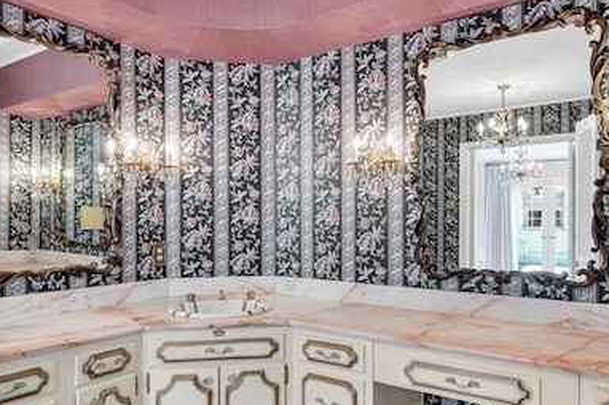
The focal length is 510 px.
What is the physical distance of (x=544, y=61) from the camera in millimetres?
2317

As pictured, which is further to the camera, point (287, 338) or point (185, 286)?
point (185, 286)

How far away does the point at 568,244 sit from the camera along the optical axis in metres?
2.21

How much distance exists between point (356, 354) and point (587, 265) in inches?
41.8

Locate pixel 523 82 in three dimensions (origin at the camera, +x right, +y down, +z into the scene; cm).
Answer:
(100, -55, 234)

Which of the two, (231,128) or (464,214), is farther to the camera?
(231,128)

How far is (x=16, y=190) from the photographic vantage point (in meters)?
2.43

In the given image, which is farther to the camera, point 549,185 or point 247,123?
point 247,123

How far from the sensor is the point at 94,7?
2451 mm

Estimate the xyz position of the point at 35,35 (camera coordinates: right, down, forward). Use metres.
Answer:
(-1.29, -0.80, 2.55)

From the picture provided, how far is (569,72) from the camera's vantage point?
2231 millimetres

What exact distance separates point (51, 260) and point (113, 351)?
0.70 metres

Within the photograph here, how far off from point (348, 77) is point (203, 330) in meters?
1.61

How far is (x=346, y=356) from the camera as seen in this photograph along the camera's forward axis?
85.3 inches

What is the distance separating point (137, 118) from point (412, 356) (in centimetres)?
200

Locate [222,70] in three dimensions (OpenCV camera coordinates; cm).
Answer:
(-50, -80, 319)

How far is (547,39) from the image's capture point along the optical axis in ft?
7.52

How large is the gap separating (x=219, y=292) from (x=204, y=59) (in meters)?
1.40

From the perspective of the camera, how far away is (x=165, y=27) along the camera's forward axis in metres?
2.68

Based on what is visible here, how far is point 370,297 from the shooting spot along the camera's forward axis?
2.78 meters

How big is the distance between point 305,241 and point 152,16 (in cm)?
146
